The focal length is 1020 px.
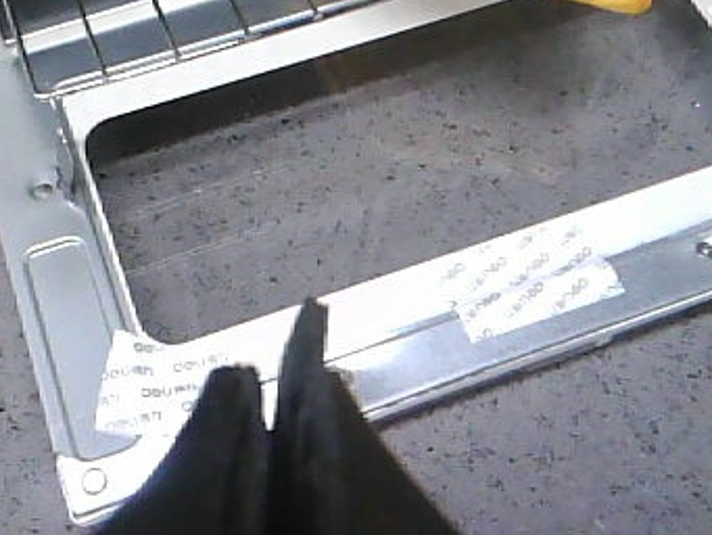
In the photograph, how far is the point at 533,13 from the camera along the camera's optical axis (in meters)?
0.411

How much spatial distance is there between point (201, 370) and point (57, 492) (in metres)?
0.063

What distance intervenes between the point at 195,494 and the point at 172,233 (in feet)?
0.901

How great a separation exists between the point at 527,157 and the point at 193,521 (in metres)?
0.309

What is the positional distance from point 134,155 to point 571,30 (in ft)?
0.583

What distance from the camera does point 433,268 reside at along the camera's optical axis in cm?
31.4

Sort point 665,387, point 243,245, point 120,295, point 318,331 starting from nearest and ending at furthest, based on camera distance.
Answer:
1. point 318,331
2. point 120,295
3. point 665,387
4. point 243,245

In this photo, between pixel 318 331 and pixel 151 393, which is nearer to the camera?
pixel 318 331

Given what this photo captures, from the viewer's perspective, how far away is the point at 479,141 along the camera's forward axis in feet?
1.246

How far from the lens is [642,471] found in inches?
12.58

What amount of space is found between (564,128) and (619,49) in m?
0.046

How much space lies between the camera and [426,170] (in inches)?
14.69

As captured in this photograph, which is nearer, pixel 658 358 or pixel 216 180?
pixel 658 358

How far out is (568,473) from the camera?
0.319 m

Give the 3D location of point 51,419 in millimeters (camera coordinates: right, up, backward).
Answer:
(-85, -42, -284)

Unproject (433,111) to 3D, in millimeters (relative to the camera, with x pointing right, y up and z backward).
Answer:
(29, 59, -386)

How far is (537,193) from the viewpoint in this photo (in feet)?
1.211

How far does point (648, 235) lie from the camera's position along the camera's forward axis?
0.322 metres

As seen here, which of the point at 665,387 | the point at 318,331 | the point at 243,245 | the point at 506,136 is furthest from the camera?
the point at 506,136

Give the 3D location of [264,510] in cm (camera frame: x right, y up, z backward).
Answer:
(-0.9, -2.5, -10.6)

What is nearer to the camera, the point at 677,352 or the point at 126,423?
the point at 126,423

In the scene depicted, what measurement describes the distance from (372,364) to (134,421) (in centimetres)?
6.9

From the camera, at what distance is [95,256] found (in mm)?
309
